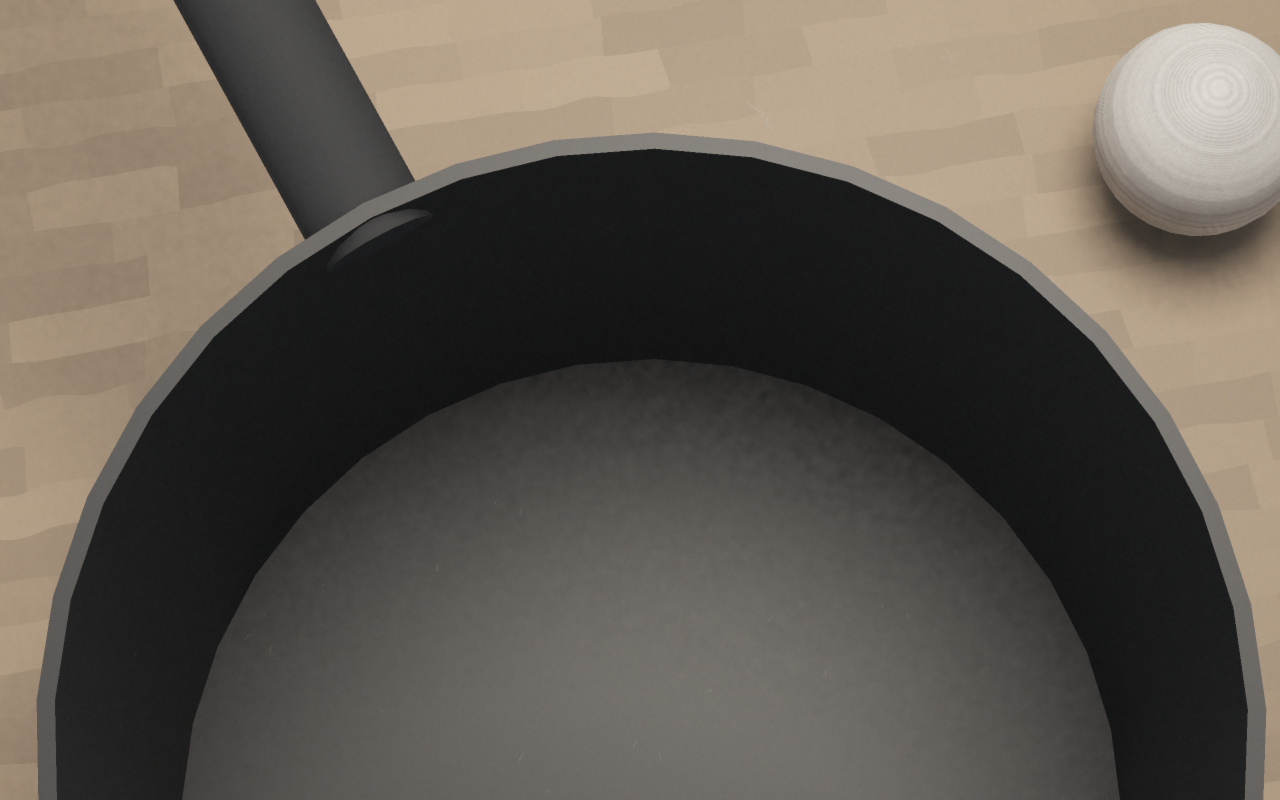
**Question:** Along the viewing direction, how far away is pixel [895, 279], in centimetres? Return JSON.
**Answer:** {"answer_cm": 51.8}

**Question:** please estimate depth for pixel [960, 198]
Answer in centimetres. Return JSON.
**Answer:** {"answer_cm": 60.9}

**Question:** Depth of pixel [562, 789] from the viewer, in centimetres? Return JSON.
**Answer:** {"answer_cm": 56.9}

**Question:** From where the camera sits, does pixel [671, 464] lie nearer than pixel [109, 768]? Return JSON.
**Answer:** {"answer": false}

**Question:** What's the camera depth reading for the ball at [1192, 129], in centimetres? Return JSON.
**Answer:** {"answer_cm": 56.9}

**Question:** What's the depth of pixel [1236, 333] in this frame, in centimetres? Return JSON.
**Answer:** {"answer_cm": 60.0}

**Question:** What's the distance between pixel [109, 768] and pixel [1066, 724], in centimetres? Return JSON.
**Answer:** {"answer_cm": 19.3}

